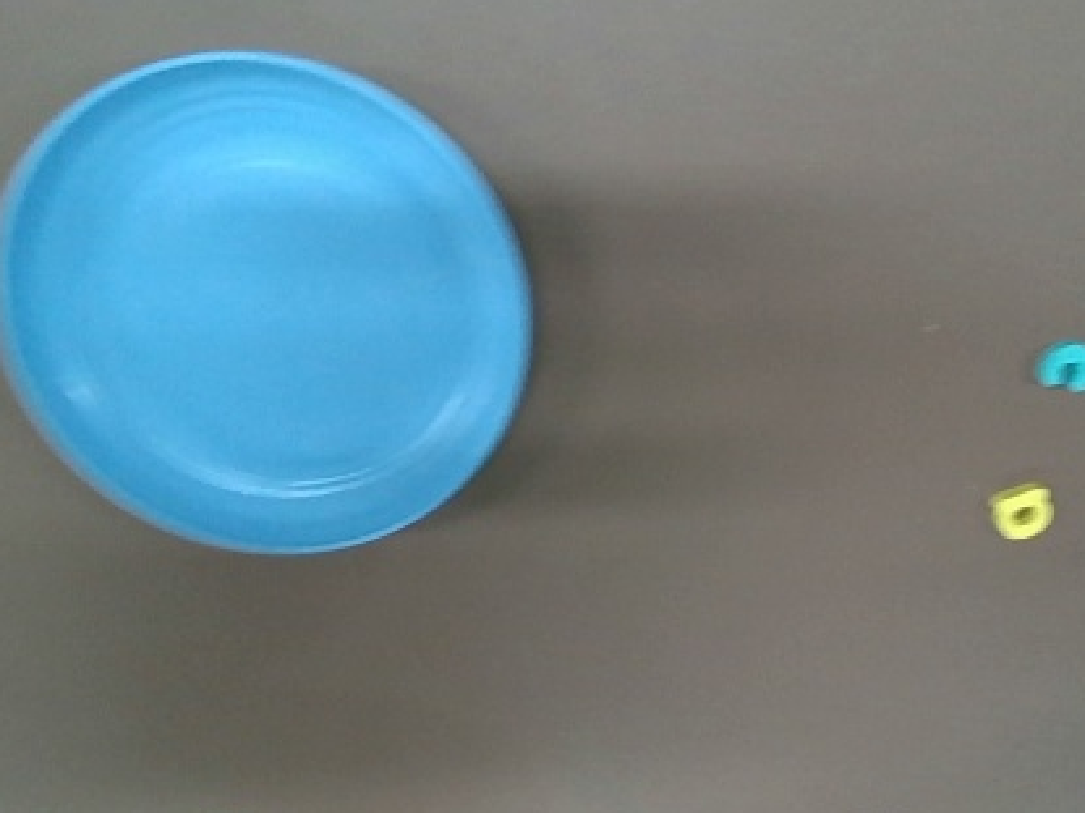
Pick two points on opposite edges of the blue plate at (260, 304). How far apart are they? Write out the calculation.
True size ≈ 19.7 cm
Opposite edges: (258, 53), (258, 552)
Size in the image = 552 - 53 = 499 px
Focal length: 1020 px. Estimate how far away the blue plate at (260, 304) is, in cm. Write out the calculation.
Depth = focal length × true size / size in the image = 1020 × 19.7 / 499 = 40.3 cm
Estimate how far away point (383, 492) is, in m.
0.430
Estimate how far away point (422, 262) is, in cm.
40.4
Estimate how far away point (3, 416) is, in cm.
41.6
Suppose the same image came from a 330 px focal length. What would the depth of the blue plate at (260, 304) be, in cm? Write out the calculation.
Depth = focal length × true size / size in the image = 330 × 19.7 / 499 = 13.0 cm
